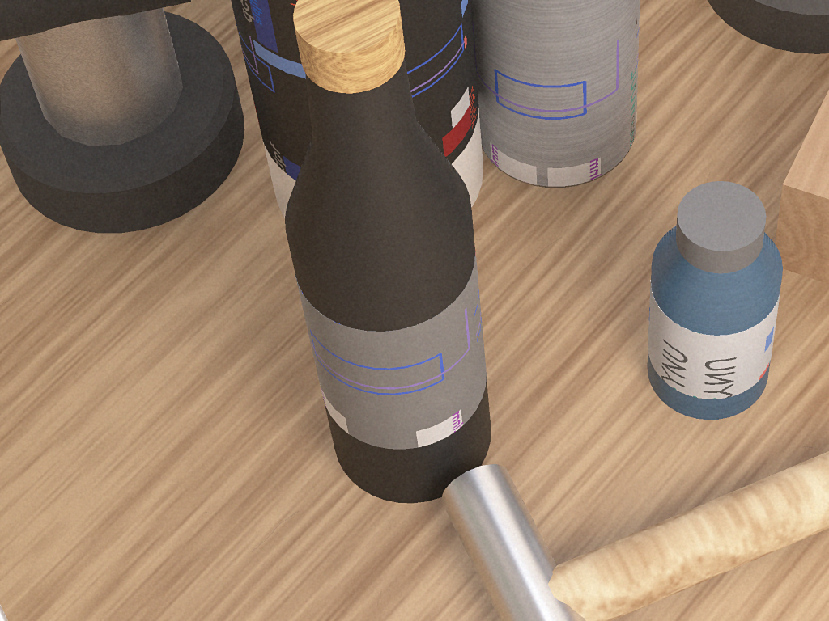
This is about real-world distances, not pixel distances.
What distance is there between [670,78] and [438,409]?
22.8 centimetres

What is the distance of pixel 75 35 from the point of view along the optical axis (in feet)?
2.34

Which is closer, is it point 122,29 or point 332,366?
point 332,366

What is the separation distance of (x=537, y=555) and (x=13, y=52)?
13.95 inches

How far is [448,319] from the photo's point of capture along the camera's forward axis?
617 mm

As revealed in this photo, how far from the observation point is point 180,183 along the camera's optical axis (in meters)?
0.77

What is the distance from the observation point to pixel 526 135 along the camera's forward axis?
0.75 m

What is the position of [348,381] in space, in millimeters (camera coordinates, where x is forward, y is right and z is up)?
(641, -22, -24)

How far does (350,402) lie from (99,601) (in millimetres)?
125

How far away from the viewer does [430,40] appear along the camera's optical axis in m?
0.68

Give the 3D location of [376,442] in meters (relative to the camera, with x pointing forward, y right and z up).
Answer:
(0.669, -0.013, -0.047)

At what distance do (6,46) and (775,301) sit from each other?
37.8 centimetres

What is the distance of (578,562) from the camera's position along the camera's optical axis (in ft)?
2.16

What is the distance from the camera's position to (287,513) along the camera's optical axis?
0.70 meters

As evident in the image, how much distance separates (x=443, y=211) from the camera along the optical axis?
0.59 metres

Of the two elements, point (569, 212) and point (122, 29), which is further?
point (569, 212)

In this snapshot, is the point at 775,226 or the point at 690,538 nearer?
the point at 690,538
